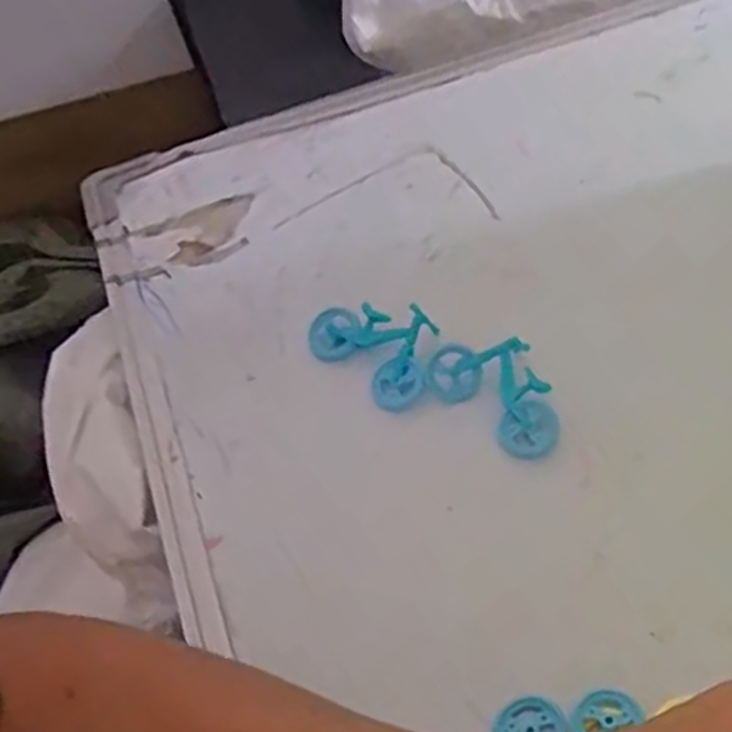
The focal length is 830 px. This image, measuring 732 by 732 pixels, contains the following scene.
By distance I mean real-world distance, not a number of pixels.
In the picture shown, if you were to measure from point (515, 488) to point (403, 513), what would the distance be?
56mm

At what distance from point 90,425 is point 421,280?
197mm

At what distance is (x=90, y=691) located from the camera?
326 millimetres

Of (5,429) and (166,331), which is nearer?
(166,331)

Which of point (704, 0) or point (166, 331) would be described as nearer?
point (166, 331)

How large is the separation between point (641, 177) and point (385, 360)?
21.4 centimetres

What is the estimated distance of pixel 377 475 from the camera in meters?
0.419

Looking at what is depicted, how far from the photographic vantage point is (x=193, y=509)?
0.428 metres

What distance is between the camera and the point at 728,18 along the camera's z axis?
1.922 ft

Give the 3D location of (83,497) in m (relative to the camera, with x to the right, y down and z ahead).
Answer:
(-0.144, 0.069, 0.464)

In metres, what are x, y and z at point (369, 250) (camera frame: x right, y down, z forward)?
(0.005, -0.069, 0.513)

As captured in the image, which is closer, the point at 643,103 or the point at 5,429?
the point at 643,103

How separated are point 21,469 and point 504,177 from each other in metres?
0.595

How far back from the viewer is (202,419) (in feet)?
1.522

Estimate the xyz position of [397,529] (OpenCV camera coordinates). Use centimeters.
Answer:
(1.7, 8.1, 41.1)

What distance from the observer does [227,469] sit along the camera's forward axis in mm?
439

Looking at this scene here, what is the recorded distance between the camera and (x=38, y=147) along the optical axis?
1.251m

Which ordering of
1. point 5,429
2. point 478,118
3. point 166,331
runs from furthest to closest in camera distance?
point 5,429, point 478,118, point 166,331

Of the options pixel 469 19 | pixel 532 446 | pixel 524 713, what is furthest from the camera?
pixel 469 19

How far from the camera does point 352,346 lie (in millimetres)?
465

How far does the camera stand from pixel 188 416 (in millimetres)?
467

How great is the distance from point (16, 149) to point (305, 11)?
463 millimetres

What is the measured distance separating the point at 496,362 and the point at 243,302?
0.163 m
